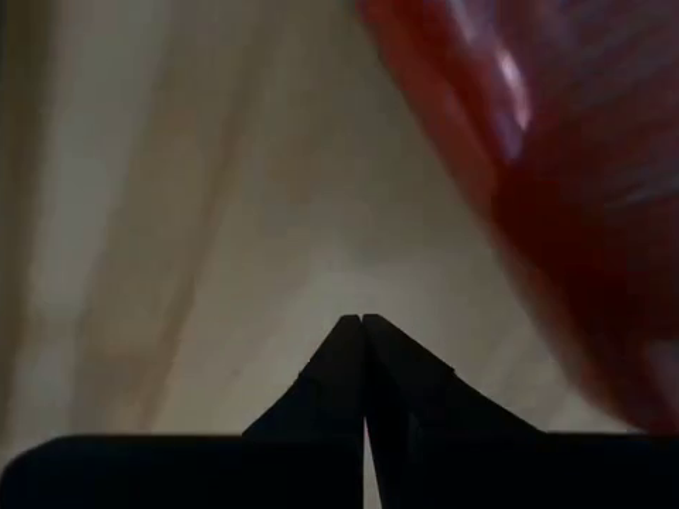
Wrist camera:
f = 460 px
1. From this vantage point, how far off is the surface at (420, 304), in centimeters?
12.2
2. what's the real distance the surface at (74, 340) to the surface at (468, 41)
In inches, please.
5.4
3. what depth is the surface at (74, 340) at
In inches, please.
5.4
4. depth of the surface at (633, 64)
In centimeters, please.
9.7
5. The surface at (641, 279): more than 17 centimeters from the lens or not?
no
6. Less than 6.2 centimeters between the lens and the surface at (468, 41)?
no
